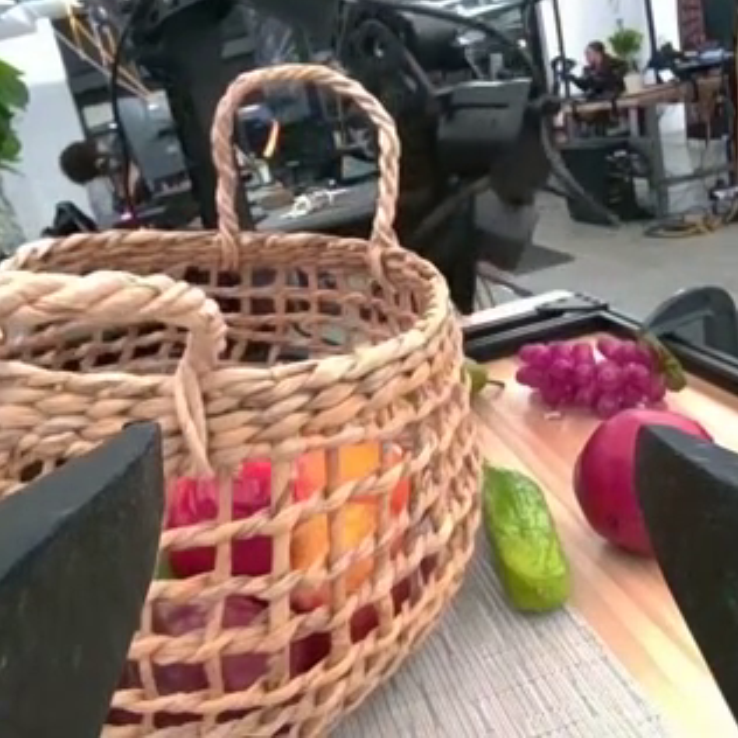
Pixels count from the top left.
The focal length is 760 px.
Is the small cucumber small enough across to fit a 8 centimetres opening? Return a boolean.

True

